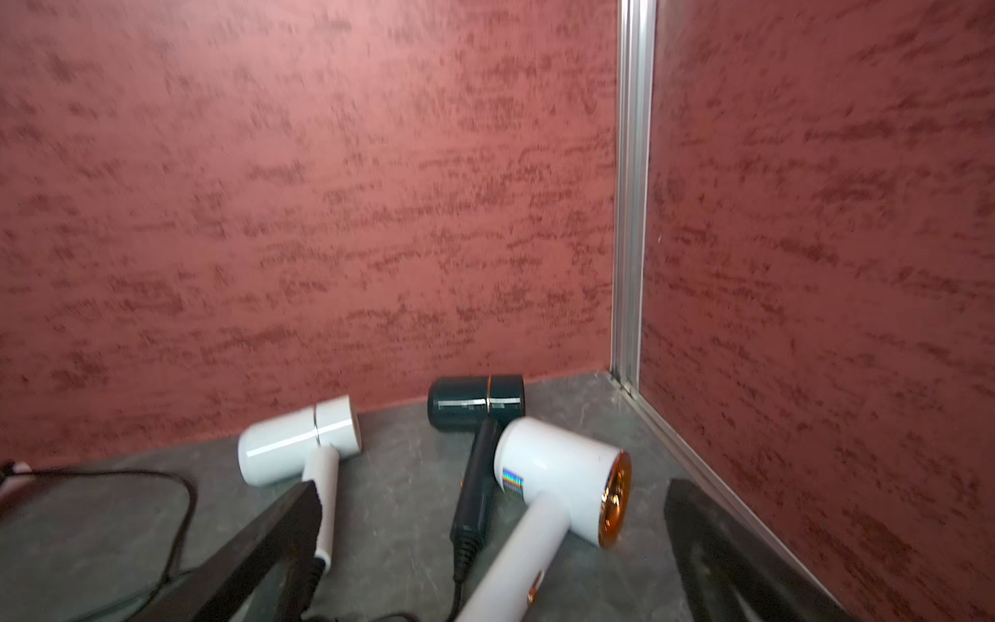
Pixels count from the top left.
In this image, the white blow dryer near column 565, row 471 sits on the gripper's right.
The white blow dryer near column 565, row 471 is at a depth of two hundred ninety-six millimetres.
